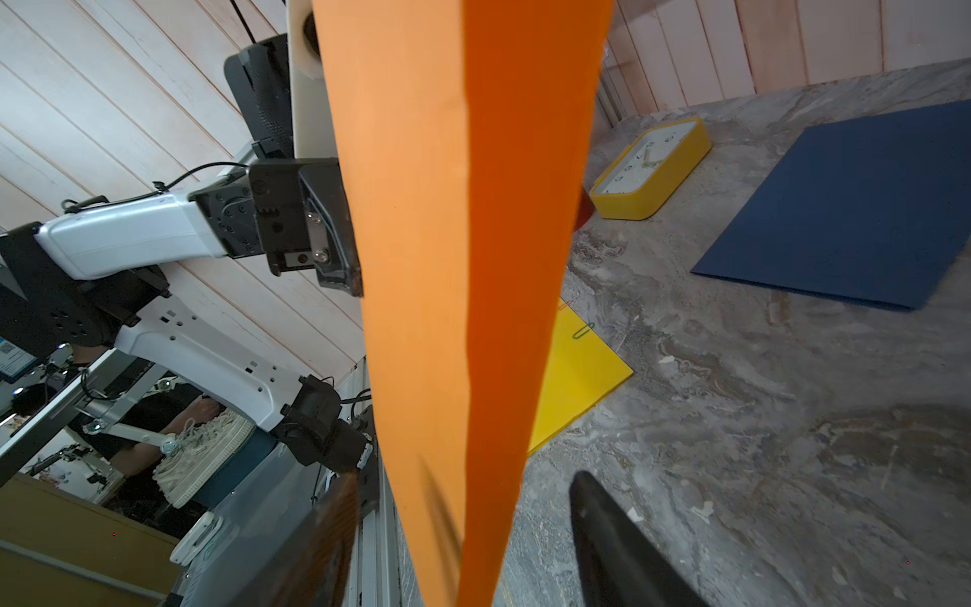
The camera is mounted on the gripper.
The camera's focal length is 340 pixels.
1. Should the end effector go left or right so it's aligned with the green paperclip seen at x=583, y=332?
right
2. Find the left/right offset of the dark blue document seen at x=852, y=210 relative to the tips of the gripper.
right by 32.5 cm
3. How far past the fingertips, in the pointing direction, is the dark blue document seen at x=852, y=210?
about 22.8 cm
4. How much more must the gripper move forward for its fingers to be level with the green paperclip seen at x=583, y=332?
about 28.1 cm
5. In camera terms, does the TCP go up or down to point at the dark blue document seen at x=852, y=210?
up
